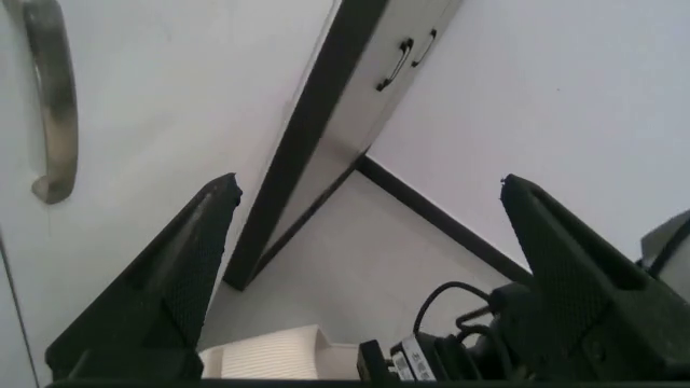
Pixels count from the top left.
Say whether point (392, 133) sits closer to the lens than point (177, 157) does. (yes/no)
no
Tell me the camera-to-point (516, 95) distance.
I'd estimate 101.2 cm.
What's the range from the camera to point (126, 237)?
Point (126, 237) sits about 24.7 cm away.
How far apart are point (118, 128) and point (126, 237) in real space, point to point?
8.8 cm or so.
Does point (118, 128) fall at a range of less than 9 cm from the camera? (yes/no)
no
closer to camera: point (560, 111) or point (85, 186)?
Pretty sure it's point (85, 186).
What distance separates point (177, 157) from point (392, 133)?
Close to 98.1 cm.
